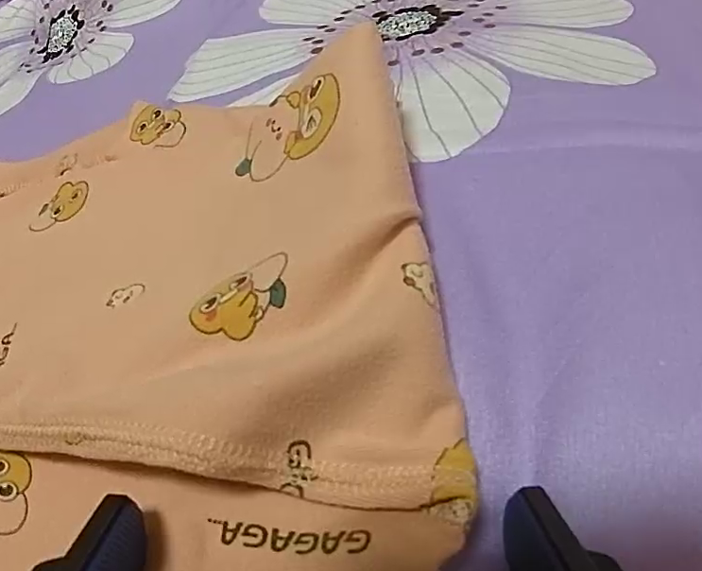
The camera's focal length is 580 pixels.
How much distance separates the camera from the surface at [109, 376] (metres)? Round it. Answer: Approximately 0.14m
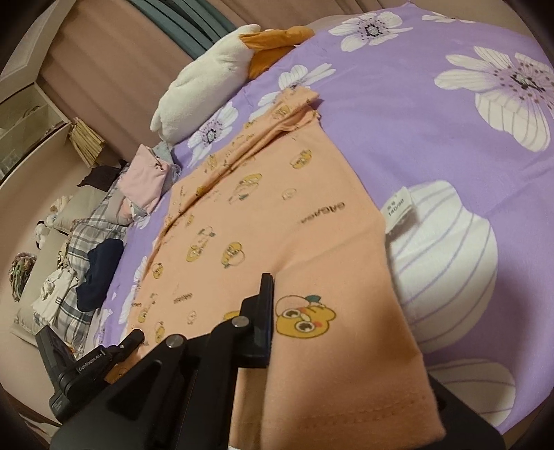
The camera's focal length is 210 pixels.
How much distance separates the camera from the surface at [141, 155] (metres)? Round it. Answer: Approximately 0.65m
